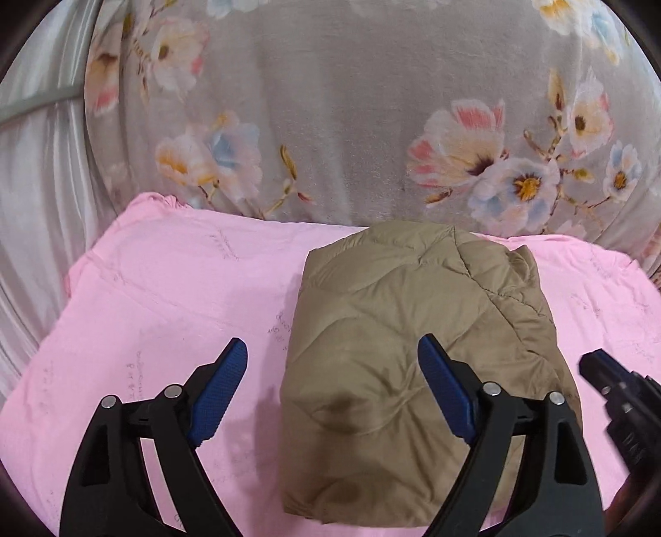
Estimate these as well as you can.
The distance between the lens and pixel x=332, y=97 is 12.9 in.
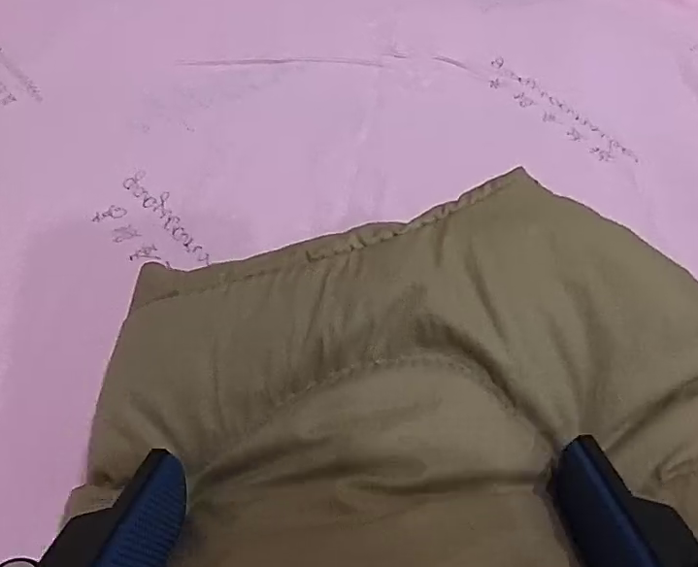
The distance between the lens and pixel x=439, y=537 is 3.8 in.
